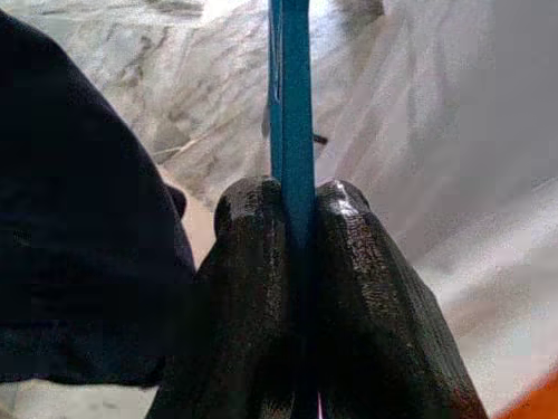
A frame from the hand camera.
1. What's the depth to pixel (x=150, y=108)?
105.0 cm
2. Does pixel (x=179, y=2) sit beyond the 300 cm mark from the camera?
No
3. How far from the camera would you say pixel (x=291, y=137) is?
8.6 cm
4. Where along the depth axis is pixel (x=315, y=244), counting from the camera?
7.9 cm
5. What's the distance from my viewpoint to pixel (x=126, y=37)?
118.3 cm
